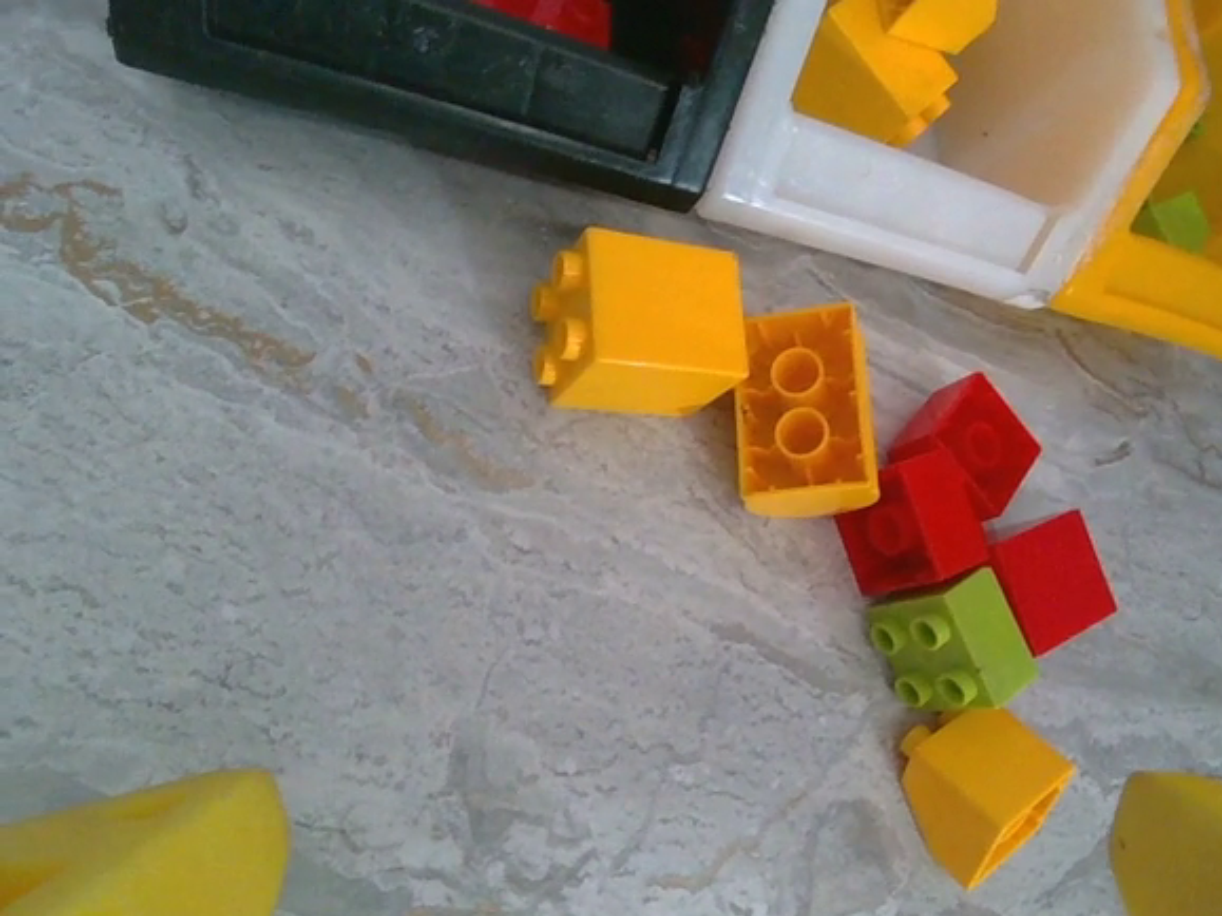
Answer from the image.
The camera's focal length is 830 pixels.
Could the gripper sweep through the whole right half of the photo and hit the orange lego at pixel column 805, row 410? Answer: yes
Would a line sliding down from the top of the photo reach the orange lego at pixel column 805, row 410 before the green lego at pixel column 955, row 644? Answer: yes
